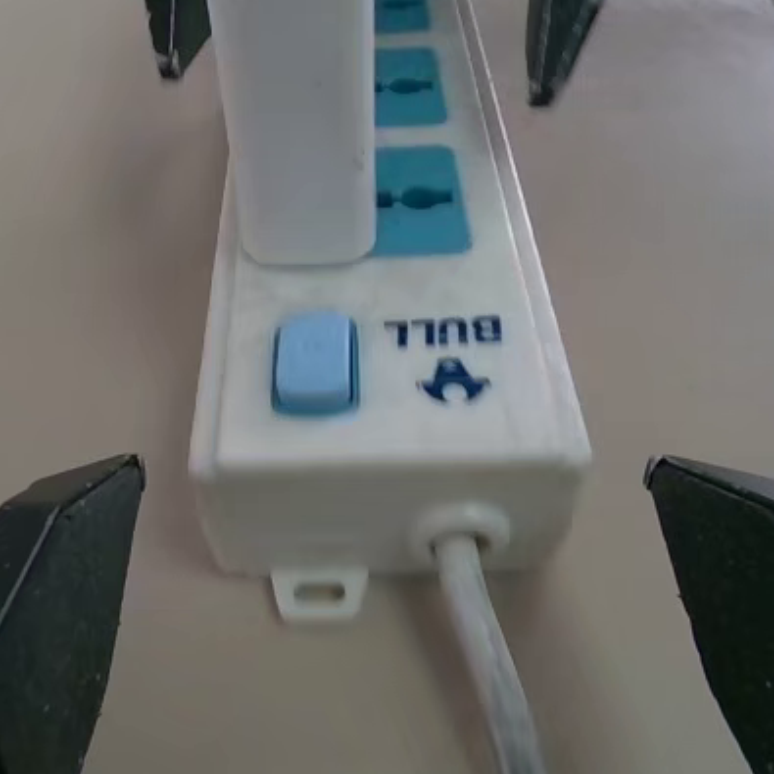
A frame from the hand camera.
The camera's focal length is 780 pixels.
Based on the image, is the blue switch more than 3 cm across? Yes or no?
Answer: no
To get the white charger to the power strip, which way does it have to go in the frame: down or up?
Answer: down
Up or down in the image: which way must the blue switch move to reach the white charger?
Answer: up
